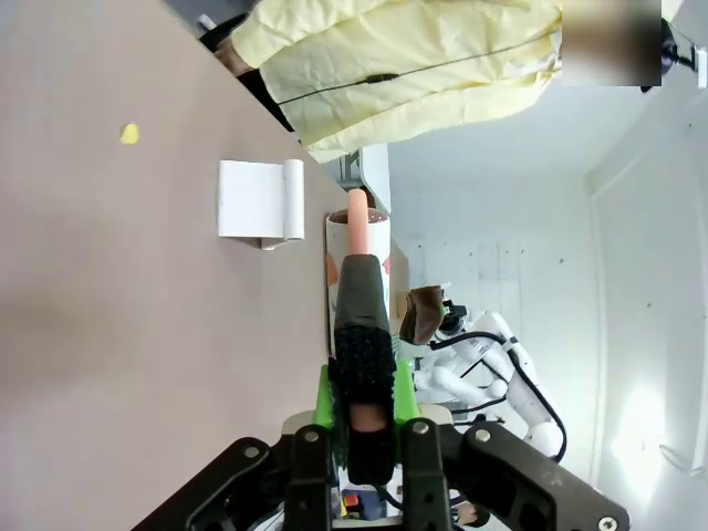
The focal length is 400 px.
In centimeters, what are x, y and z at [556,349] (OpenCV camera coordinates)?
(210.6, 67.8, 393.2)

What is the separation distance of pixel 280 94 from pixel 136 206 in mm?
533

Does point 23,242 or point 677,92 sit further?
point 677,92

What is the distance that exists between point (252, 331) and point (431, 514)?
0.51m

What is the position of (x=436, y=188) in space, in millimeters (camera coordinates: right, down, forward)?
(865, -1130, 4482)

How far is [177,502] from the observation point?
3.12 inches

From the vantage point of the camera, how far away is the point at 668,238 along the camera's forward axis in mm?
2482

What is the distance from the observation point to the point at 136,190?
336 millimetres

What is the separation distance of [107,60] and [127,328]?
0.832 ft

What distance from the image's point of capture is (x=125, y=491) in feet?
0.94

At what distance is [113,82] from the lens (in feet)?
0.95

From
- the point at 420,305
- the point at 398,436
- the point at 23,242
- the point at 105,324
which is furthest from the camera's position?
the point at 420,305

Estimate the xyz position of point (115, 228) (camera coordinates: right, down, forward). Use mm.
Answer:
(-221, -52, 310)

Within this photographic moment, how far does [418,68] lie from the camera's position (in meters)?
0.69

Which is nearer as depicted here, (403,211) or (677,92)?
(677,92)

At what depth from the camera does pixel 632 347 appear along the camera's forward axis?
10.218ft

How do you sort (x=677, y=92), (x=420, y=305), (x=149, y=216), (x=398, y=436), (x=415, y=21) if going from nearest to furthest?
(x=398, y=436) → (x=149, y=216) → (x=415, y=21) → (x=420, y=305) → (x=677, y=92)

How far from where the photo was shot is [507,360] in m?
1.21

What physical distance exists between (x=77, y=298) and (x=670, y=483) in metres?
3.58

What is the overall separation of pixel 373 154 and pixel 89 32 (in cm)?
144.4

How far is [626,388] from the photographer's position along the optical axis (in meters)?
3.17

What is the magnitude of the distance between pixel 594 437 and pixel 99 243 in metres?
4.74

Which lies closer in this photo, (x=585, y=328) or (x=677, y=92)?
(x=677, y=92)
